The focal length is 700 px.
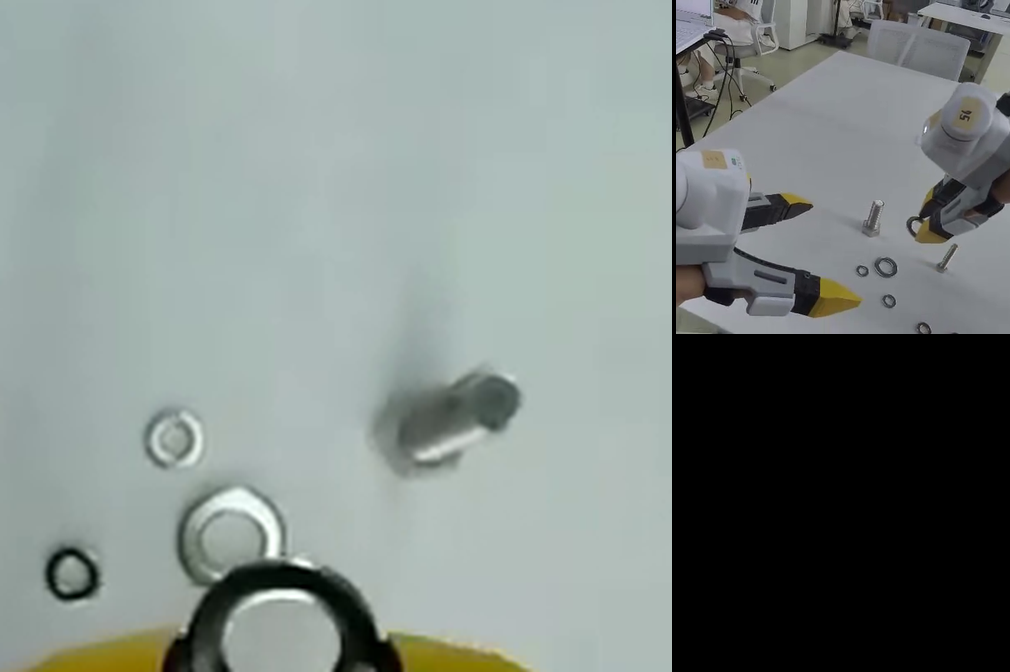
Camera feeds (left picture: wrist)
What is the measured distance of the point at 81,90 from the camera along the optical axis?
25.3 centimetres

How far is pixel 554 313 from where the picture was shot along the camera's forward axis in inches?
10.58

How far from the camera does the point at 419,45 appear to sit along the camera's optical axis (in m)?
0.292

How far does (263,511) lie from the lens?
0.225m

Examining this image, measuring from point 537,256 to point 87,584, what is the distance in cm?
20.7

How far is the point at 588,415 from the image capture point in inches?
10.24

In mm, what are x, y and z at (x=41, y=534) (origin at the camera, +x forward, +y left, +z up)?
(208, 95, -65)

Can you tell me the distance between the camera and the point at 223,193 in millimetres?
253

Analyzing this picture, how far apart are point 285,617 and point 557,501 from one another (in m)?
0.108

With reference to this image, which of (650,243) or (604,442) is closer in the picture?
(604,442)

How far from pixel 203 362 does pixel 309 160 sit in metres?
0.089

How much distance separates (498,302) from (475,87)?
0.099 meters

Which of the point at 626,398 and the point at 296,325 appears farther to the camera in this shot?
the point at 626,398

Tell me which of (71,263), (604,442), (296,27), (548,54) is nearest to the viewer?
(71,263)

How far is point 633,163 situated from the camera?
30.0 centimetres

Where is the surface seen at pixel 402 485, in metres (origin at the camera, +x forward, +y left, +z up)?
(0.238, -0.023, -0.051)

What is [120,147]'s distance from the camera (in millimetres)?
250

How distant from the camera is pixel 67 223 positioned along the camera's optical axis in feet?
0.780

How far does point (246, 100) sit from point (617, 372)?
183mm

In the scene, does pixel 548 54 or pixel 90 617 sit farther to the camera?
pixel 548 54

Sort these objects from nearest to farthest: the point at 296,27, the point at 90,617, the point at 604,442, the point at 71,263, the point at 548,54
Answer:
the point at 90,617, the point at 71,263, the point at 604,442, the point at 296,27, the point at 548,54

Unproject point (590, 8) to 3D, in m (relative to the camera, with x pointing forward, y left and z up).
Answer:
(0.325, -0.138, 0.170)

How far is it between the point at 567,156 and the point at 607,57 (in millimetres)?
74
